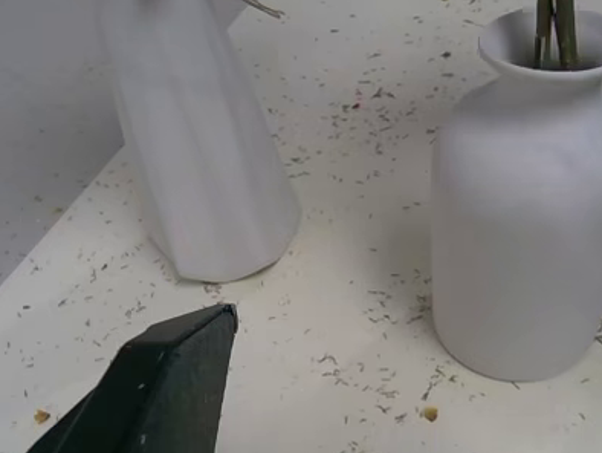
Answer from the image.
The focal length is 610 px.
- the tall slim vase at pixel (x=191, y=143) depth (from camera): 24.8 cm
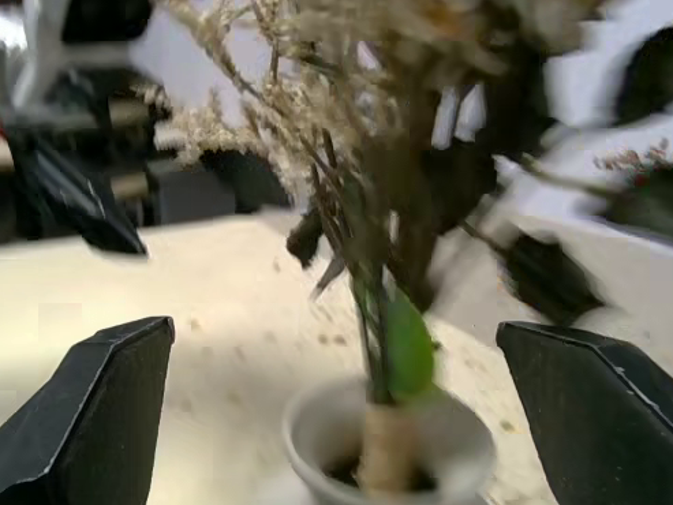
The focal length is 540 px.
- point (x=107, y=167) depth (from camera): 21.9 cm
